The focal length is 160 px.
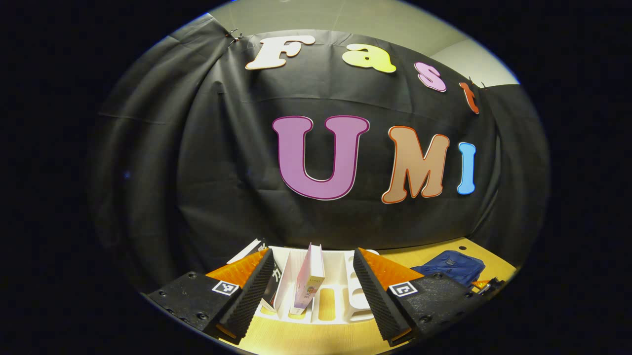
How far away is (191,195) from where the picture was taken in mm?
428

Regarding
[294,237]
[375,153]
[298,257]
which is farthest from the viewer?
[294,237]

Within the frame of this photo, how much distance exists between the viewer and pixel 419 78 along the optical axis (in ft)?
1.426

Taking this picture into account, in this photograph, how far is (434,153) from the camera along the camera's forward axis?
0.491 metres

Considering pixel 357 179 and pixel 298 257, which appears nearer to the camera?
pixel 298 257

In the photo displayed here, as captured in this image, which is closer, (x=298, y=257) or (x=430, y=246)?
(x=298, y=257)

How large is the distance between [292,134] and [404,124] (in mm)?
403

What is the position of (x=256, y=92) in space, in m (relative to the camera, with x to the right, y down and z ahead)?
(-0.227, -0.372, 0.477)

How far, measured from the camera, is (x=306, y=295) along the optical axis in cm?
25.4

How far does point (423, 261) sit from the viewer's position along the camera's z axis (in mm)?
501

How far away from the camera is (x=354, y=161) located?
0.452 metres

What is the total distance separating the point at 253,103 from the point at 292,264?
63.9cm

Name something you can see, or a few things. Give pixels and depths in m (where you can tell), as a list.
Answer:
- black cloth wall [222, 162]: 0.499 m
- schoolbag [449, 266]
- dark book [274, 283]: 0.350 m
- pink-white book [308, 278]: 0.248 m
- bookshelf [335, 291]: 0.402 m

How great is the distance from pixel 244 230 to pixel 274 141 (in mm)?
424

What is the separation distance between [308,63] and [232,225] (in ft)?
2.560

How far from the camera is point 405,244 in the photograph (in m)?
0.611

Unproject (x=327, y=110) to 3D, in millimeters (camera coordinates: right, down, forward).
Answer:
(36, -265, 482)

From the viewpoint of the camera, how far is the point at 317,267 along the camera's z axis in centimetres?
27.8
